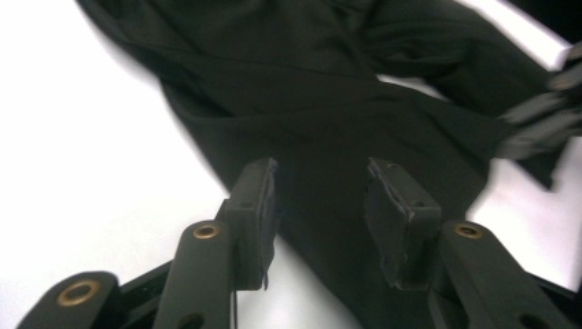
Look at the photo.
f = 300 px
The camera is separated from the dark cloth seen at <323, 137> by 185 millimeters.
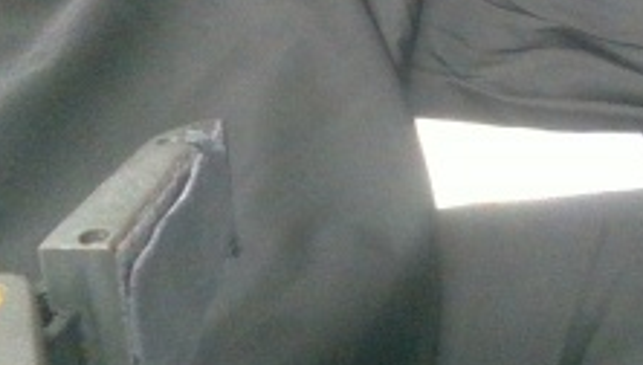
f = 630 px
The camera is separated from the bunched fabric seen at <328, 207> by 168 millimeters.
